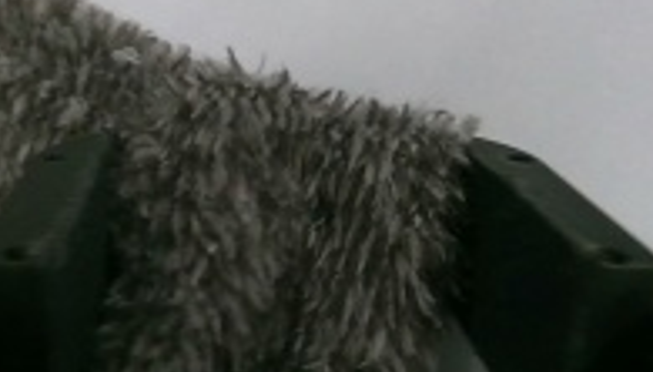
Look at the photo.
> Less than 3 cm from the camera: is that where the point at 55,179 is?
no
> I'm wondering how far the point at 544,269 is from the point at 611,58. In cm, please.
7.0 cm
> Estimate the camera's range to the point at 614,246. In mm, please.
71 mm
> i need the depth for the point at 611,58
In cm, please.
13.2 cm
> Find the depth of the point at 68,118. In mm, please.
89 mm
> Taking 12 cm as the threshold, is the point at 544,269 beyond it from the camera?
no
